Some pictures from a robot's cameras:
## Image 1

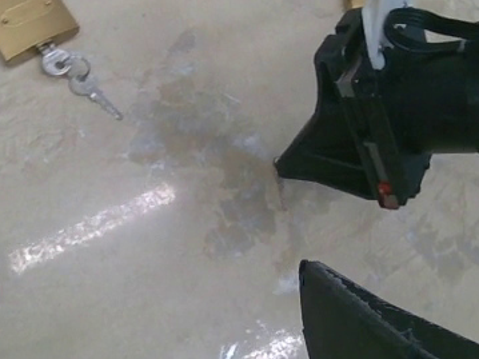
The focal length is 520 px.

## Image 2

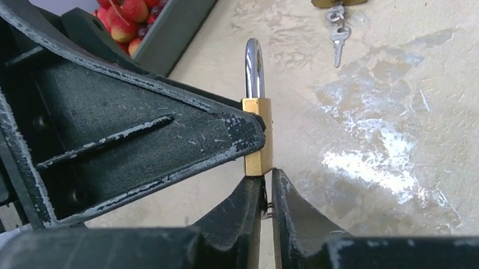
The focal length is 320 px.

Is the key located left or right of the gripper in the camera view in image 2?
right

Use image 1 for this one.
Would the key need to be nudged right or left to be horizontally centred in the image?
right

